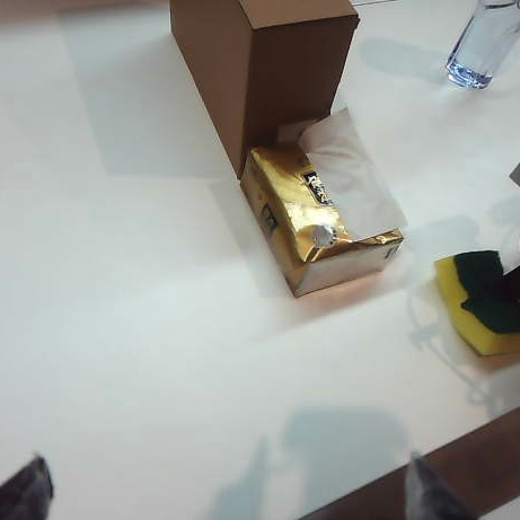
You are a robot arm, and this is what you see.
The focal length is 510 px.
**Give the along-axis distance from the fingertip plane to the brown cardboard box at x=265, y=59. Measure in cm. Digits only.**
37.3

**need the TCP aimed at the brown cardboard box at x=265, y=59, camera frame up or down?**
up

**how far do the fingers have to go forward to get to the sponge
Measure in cm. Digits only.**
31.6

**Test item: indicate whether the sponge is located left or right of the gripper.**
right

